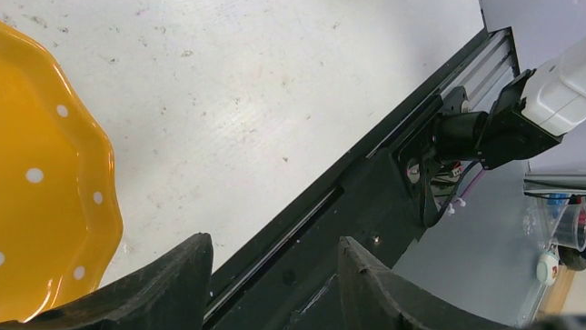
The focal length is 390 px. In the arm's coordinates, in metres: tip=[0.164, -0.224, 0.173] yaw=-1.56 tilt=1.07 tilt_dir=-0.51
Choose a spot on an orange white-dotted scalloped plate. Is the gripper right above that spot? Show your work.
Orange white-dotted scalloped plate: at (13, 217)
Going straight down, the gripper lands at: (124, 217)
Offset right in the picture ≈ -0.070 m
Offset up in the picture ≈ 0.006 m
Picture right, in the arm's axes = (cos(yaw), sin(yaw)) = (cos(-1.56), sin(-1.56)) = (0.011, -1.000)
Picture up, in the arm's axes = (-sin(yaw), cos(yaw)) = (1.000, 0.011)
Move = offset right × picture right + offset up × picture up = -0.070 × (0.011, -1.000) + 0.006 × (1.000, 0.011) = (0.005, 0.070) m
New position = tip + move = (0.164, -0.224) + (0.005, 0.070) = (0.169, -0.154) m
Distance to move = √(0.005² + 0.070²) = 0.070 m
Lined up (within 0.02 m)? 0.070 ≥ 0.02, so no
